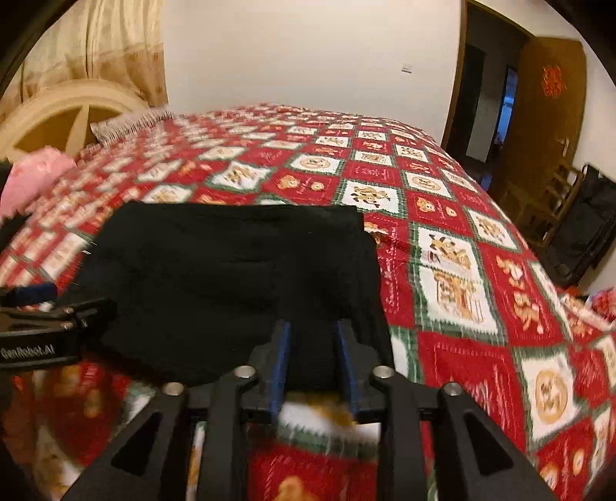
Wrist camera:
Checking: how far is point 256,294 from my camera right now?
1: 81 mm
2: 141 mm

2

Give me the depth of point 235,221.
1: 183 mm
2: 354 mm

1

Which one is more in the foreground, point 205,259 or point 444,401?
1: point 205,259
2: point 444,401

2

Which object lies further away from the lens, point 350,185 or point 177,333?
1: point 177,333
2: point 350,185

2

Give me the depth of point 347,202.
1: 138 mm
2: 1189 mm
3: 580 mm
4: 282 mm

4

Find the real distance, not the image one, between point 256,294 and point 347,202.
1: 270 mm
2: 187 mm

2

